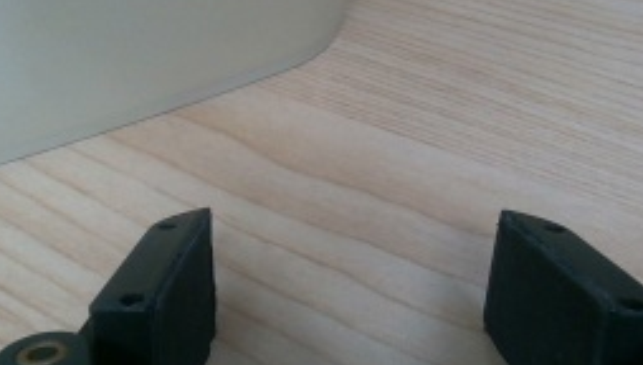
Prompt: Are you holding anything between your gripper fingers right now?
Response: No, nothing.

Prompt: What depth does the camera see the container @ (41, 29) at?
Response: 10.6 centimeters

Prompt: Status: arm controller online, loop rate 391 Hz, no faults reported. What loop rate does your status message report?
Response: 391 Hz

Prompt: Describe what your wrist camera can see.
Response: Two dark gripper fingers are open at the bottom of the view, above a light wooden surface. A smooth, pale grey-green object with a rounded corner is partly visible at the upper left.

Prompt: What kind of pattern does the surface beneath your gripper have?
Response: Wood grain lines

